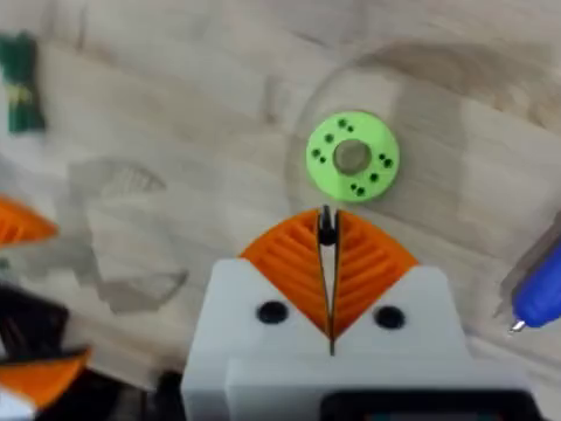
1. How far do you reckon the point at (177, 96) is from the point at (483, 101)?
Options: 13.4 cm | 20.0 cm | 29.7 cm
29.7 cm
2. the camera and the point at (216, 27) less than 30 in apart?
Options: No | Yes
Yes
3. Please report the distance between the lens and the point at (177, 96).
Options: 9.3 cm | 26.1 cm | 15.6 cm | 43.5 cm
43.5 cm
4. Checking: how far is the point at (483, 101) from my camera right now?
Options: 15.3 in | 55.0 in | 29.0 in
15.3 in
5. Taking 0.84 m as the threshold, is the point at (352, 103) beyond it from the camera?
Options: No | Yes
No
